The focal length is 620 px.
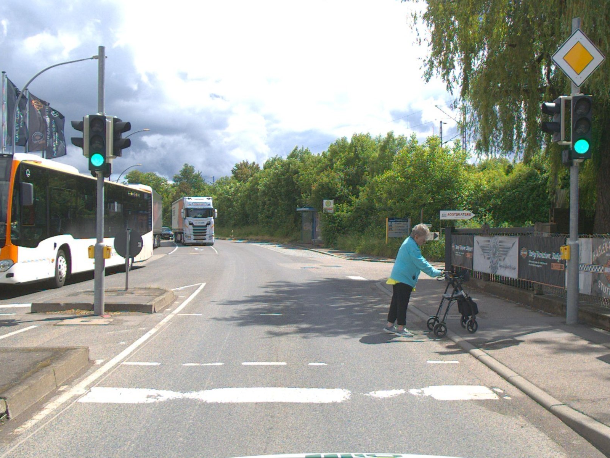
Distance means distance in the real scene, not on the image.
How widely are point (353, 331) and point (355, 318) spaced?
1.26 m

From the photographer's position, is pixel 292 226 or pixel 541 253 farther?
pixel 292 226

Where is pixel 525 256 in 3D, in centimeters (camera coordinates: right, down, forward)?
(421, 50, 1166)

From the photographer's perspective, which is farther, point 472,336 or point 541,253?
point 541,253

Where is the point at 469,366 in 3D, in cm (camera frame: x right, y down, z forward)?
(180, 143, 671)

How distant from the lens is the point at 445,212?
3341 centimetres

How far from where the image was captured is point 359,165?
47.7 metres

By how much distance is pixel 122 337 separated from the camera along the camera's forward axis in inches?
331

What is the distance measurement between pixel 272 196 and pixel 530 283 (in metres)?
51.5

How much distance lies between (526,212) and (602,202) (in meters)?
15.9

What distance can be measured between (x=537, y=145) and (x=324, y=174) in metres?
29.2

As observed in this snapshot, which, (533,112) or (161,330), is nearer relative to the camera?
(161,330)

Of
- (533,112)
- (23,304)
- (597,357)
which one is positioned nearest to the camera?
(597,357)

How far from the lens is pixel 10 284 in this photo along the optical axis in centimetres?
1295

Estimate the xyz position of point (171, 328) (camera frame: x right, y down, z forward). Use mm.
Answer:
(-1964, 1393, 9121)

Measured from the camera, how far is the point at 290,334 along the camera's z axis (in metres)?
8.80

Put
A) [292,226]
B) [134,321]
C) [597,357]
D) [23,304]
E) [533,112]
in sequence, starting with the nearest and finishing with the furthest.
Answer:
[597,357], [134,321], [23,304], [533,112], [292,226]

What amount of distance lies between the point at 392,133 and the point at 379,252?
9273mm

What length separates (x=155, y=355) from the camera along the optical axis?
7345 mm

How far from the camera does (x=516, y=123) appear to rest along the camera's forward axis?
59.5 feet

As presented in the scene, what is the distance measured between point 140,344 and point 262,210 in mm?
66322

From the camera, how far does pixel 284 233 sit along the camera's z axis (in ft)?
212

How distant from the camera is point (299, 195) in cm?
6145
